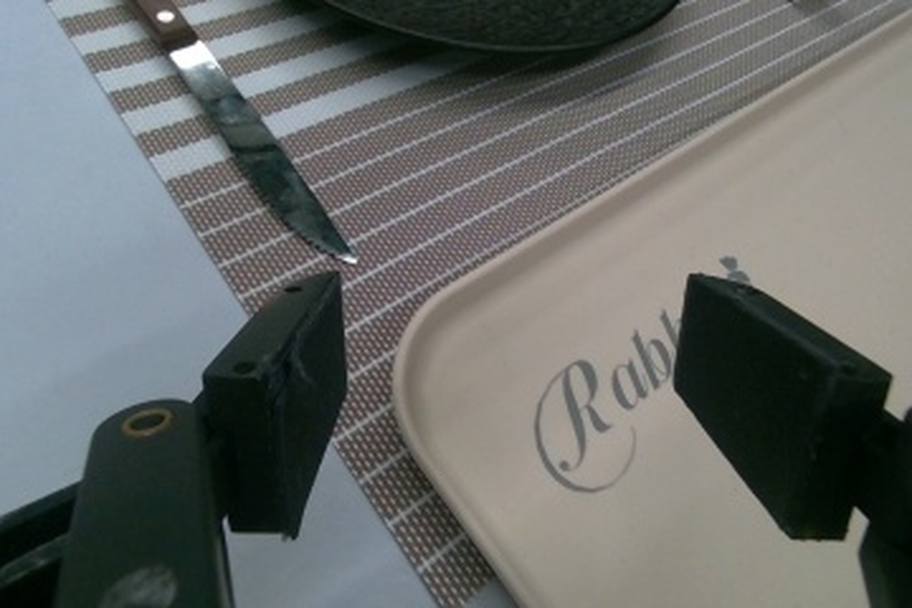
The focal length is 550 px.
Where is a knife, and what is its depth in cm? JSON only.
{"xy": [282, 188], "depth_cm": 17.9}
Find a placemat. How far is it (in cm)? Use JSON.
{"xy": [454, 145], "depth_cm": 20.2}
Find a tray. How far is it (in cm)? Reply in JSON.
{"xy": [824, 201], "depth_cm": 21.1}
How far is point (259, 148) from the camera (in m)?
0.18
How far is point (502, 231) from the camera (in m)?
0.19
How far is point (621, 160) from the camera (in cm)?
21.0
